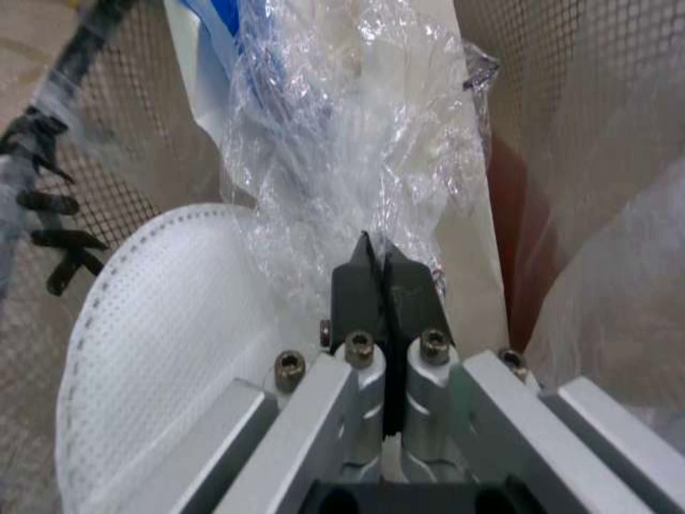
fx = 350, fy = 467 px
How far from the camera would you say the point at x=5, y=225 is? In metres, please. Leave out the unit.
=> 0.121
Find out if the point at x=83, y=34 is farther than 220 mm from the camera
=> no
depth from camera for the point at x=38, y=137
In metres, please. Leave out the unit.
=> 0.130
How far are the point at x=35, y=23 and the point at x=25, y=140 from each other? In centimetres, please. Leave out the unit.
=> 125.2
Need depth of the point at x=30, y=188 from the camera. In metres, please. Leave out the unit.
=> 0.128
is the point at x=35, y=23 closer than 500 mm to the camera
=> no
